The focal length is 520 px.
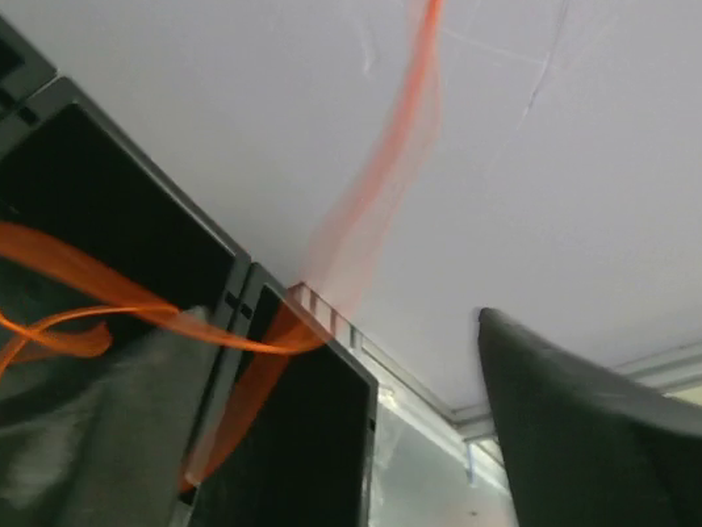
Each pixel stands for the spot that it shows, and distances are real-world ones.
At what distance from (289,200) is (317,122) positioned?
0.069m

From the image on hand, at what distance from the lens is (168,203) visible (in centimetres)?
24.2

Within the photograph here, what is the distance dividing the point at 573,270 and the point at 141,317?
1.113ft

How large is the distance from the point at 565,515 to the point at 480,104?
0.891 feet

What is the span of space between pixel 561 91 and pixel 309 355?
0.221 meters

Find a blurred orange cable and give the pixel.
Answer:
(367,204)

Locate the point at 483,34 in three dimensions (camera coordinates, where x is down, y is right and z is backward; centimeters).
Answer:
(-12.8, 7.4, -28.6)

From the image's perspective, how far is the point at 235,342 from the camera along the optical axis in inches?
9.19

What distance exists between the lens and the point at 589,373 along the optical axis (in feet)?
0.315

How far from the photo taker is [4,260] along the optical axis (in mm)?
235

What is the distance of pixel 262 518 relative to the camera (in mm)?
297

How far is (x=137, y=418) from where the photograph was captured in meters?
0.101

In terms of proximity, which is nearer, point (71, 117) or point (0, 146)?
point (0, 146)

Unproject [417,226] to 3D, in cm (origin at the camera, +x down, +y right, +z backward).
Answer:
(-2.9, 5.1, -39.9)

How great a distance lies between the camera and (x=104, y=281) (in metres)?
0.271

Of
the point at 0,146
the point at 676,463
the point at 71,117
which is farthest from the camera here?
the point at 71,117

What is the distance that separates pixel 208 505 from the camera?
0.912 ft

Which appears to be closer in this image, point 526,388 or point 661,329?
point 526,388
